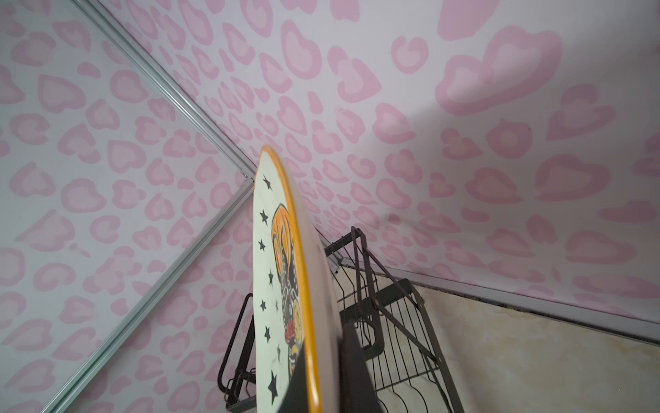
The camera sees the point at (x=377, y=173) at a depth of 413 millimeters.
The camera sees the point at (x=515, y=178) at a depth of 279 millimeters.
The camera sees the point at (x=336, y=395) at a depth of 63 millimeters.
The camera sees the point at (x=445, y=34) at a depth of 221 millimeters.
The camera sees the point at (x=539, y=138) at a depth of 235 millimeters.
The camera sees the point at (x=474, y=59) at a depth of 221 millimeters.
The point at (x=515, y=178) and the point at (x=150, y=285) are 748 millimeters apart.
